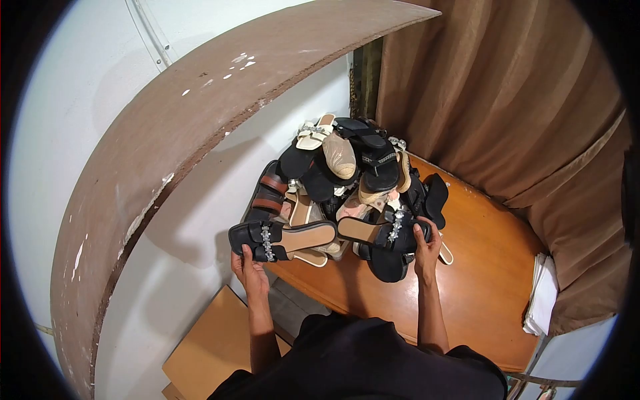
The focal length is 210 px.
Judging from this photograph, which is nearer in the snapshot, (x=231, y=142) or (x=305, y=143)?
(x=231, y=142)

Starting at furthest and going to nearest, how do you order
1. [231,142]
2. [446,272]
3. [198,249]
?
[446,272] > [198,249] > [231,142]

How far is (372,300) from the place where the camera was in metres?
0.68

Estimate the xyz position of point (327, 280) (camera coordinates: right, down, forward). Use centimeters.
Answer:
(0.9, 30.8, 72.3)

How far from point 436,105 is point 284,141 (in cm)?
55.3

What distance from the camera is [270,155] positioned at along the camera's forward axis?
0.65 metres

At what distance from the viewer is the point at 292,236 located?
1.487ft

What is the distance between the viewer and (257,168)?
63.6cm

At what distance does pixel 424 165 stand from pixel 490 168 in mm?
325

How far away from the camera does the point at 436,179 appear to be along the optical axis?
0.79 metres

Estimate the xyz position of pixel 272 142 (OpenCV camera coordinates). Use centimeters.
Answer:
(-16.8, -17.6, 62.5)

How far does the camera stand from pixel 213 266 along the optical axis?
674mm

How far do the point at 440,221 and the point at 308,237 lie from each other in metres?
0.54

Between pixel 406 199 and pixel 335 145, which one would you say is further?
pixel 406 199

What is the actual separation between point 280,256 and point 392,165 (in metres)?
0.42

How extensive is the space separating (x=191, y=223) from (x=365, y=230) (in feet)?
1.58

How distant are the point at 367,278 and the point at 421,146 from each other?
24.19 inches

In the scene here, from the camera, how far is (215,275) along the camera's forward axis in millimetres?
708

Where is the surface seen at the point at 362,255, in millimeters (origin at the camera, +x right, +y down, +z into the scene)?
(138, 214, 734)

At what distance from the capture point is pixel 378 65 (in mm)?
630

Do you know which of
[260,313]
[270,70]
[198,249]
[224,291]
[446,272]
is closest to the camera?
[270,70]

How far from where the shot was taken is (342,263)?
2.432ft
